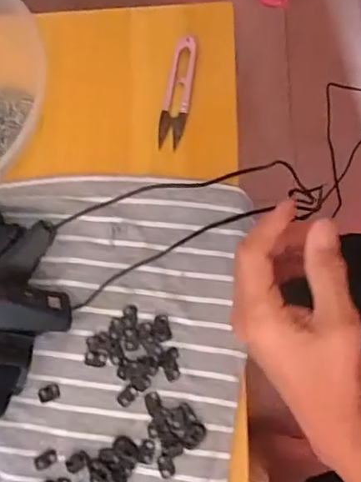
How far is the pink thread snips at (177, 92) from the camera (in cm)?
48.8
